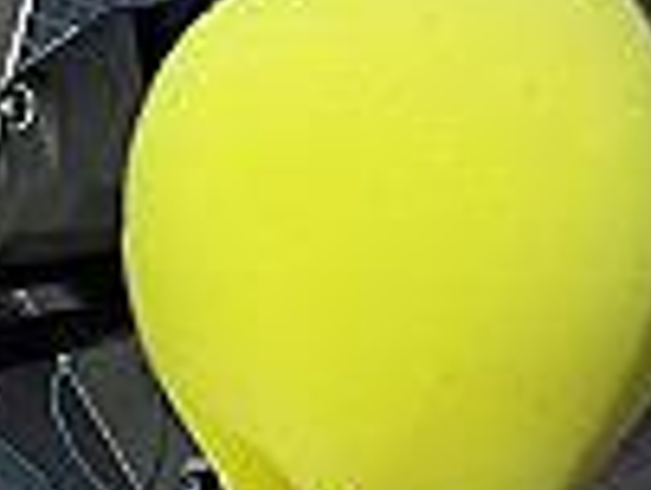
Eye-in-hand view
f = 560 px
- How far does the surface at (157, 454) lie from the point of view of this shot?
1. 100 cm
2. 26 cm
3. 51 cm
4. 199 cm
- 3
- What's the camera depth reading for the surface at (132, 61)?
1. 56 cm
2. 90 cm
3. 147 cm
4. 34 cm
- 1
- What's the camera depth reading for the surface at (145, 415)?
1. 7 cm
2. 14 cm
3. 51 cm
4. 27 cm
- 3
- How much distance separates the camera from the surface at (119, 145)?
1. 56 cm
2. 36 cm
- 1
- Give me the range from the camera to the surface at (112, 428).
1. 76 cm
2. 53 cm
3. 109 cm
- 2
